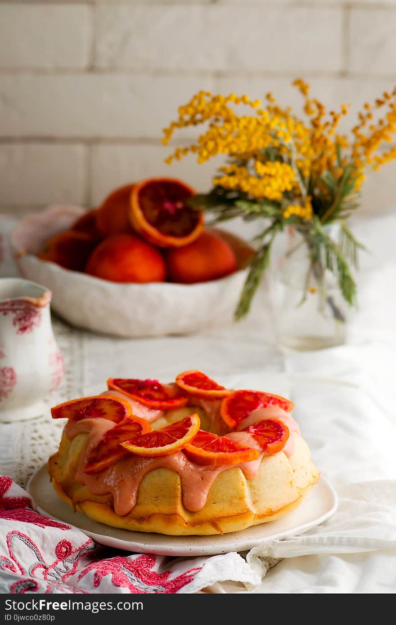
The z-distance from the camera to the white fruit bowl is 135 cm.
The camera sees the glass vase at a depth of 138 cm.
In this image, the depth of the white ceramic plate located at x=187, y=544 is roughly 87 cm.
